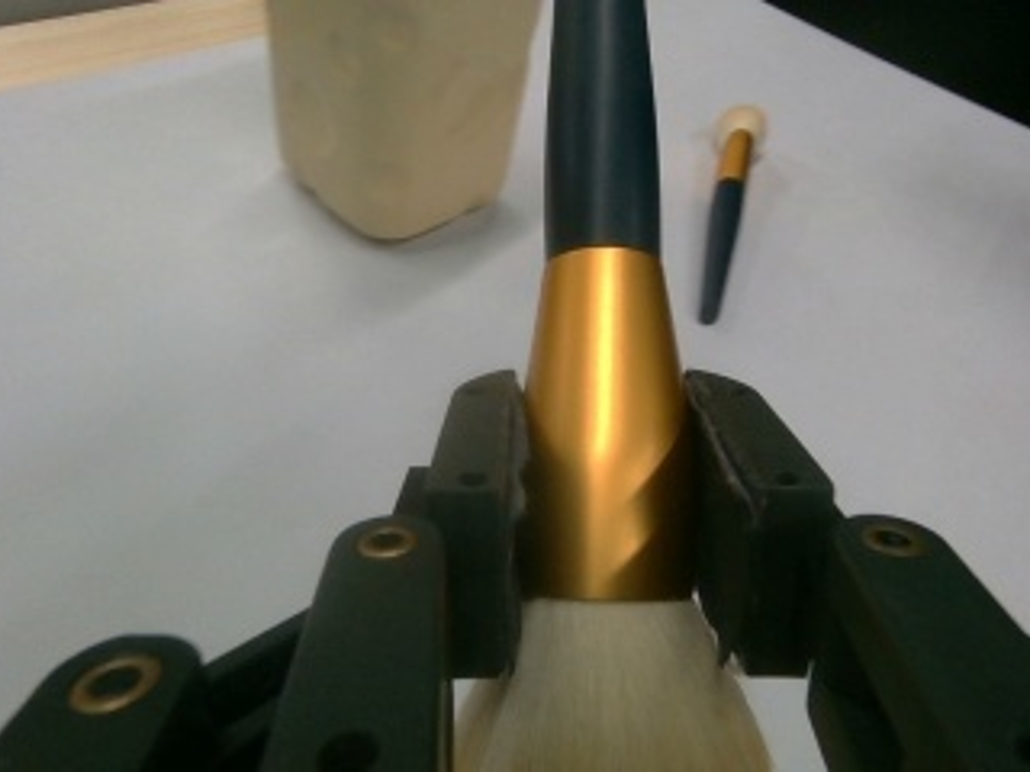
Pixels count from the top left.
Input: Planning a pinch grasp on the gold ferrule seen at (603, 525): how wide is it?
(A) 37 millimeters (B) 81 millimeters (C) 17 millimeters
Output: C
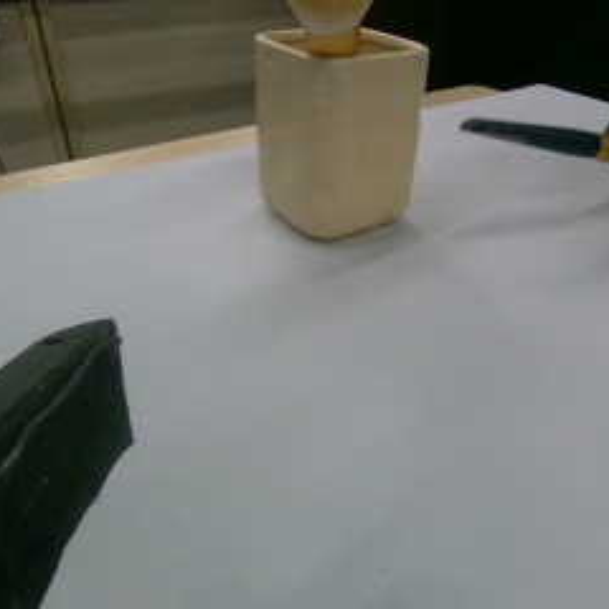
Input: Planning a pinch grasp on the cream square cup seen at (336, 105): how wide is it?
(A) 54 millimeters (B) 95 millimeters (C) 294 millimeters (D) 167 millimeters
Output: B
